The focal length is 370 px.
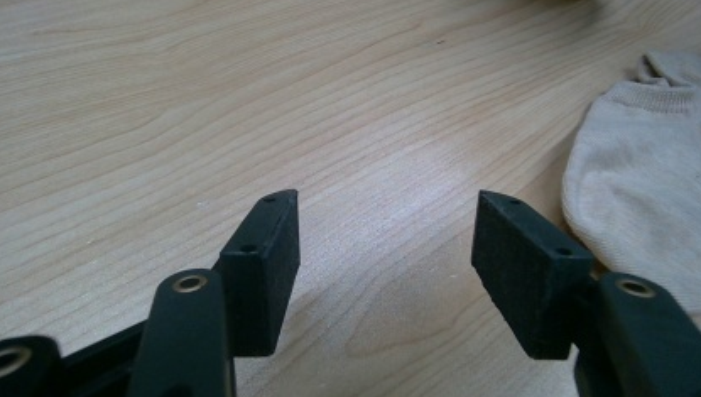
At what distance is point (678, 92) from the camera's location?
192 millimetres

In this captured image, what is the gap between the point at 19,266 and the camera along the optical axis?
0.383ft

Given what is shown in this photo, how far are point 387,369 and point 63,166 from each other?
14.2 cm

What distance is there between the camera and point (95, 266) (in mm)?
118

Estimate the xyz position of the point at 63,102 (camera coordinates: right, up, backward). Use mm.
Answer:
(-129, 43, -162)

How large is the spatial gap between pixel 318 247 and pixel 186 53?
13.4cm

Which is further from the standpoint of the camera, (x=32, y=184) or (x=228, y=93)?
(x=228, y=93)

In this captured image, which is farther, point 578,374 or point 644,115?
point 644,115

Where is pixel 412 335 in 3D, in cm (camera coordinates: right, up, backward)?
(1.9, -4.2, -11.2)

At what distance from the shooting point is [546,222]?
8.0cm

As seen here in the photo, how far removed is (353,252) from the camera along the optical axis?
0.420 feet

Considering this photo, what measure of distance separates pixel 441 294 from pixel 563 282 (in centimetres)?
5.7

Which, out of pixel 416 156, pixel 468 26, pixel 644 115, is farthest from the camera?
pixel 468 26

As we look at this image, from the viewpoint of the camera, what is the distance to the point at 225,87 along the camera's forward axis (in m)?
0.175

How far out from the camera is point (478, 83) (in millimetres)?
190

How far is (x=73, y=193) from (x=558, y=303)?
0.158 meters

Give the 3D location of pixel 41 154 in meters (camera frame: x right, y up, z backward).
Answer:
(-0.123, 0.018, -0.144)

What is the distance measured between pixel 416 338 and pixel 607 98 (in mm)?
166

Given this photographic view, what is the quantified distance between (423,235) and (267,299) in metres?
0.077

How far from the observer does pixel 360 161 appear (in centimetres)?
15.3

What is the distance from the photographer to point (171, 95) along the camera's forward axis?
169mm

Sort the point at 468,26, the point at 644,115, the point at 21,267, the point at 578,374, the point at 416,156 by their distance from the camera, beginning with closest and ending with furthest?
the point at 578,374
the point at 21,267
the point at 416,156
the point at 644,115
the point at 468,26

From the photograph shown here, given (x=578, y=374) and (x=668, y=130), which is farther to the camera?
(x=668, y=130)
